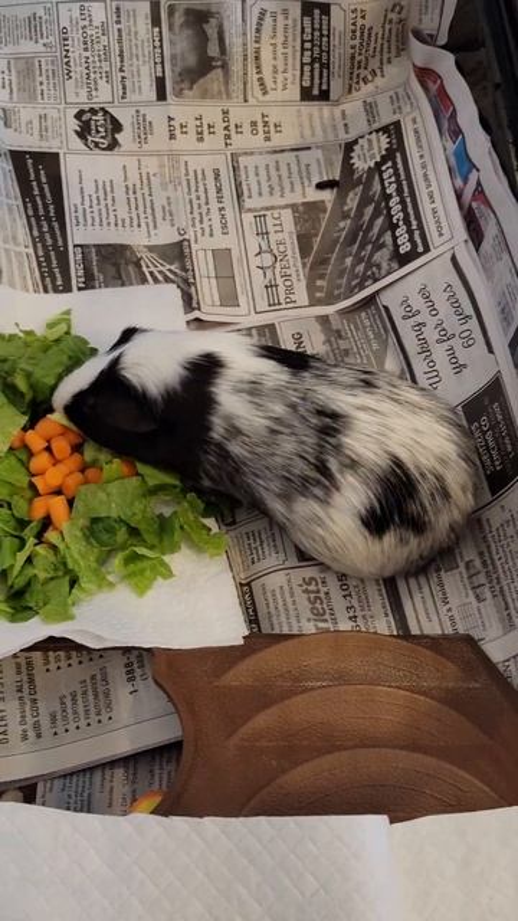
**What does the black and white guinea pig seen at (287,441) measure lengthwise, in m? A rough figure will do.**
0.23 m

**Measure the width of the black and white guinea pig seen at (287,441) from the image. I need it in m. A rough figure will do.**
0.09 m

